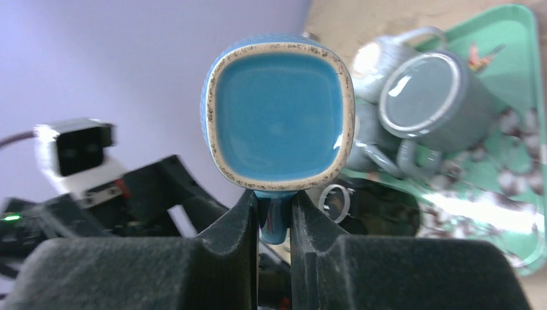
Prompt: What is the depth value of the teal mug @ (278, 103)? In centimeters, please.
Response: Somewhere near 9.5 centimeters.

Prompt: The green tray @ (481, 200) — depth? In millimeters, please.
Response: Looks like 300 millimeters.

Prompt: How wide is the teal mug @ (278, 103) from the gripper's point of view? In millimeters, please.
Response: Something like 54 millimeters.

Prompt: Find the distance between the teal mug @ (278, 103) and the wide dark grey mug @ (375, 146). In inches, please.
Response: It's about 11.2 inches.

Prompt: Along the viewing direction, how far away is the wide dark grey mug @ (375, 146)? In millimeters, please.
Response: About 352 millimeters.

